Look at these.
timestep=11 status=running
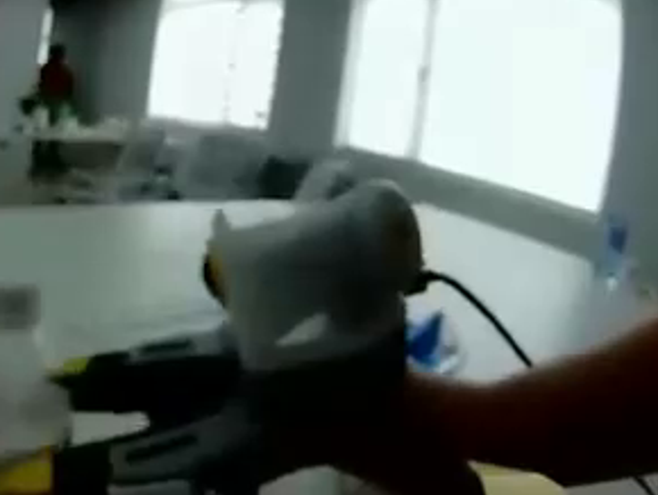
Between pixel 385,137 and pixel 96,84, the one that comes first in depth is pixel 385,137.
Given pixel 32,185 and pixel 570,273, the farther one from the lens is pixel 32,185.
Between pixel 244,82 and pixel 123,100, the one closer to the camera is pixel 244,82.
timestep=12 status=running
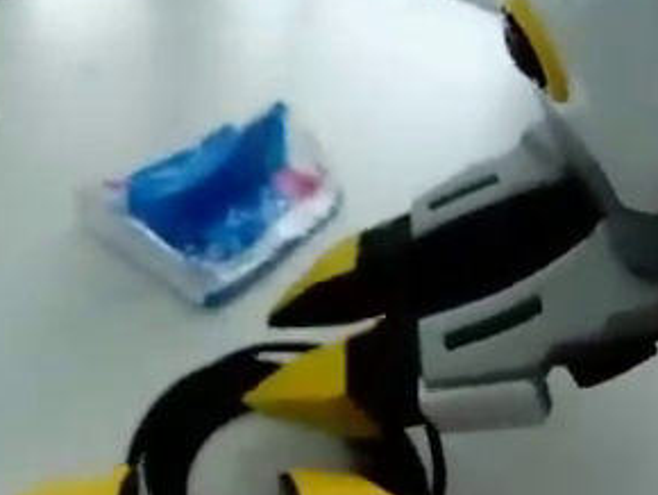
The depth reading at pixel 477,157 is 0.42m.
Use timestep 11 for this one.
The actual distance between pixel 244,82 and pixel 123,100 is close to 1.83m.
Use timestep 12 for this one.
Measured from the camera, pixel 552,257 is 0.15m away.
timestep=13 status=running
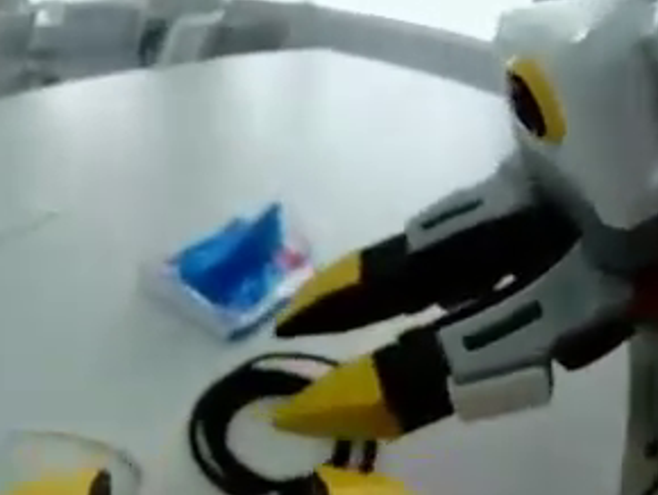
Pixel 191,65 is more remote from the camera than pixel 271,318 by 0.92m.
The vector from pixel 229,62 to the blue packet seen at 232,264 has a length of 1.19m.
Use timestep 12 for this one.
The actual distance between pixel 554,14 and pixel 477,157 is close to 0.35m.
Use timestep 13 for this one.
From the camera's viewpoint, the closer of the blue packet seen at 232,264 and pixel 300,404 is pixel 300,404.
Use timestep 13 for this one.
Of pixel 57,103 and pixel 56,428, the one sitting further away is pixel 57,103.
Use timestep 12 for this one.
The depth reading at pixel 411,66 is 0.60m.
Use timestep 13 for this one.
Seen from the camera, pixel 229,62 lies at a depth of 1.39m.
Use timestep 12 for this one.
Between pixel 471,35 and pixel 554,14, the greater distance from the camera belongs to pixel 471,35.
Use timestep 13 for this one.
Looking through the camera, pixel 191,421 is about 0.26m away.
